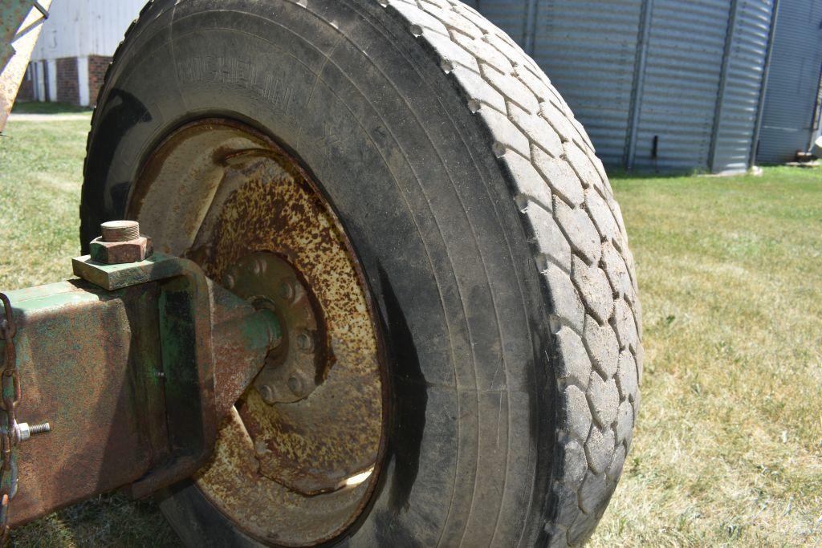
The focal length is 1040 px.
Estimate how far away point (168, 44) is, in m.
0.896
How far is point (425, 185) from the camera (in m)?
0.871
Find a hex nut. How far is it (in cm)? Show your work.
Pixel: (121, 250)
Edges: (91, 252), (152, 249)
Size in the image = √((152 − 91)² + (252 − 249)²) = 61 px
Actual size ≈ 5.3 cm
Depth = focal length × actual size / size in the image = 1040 × 5.3 / 61 = 90.4 cm
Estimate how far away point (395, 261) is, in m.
0.873
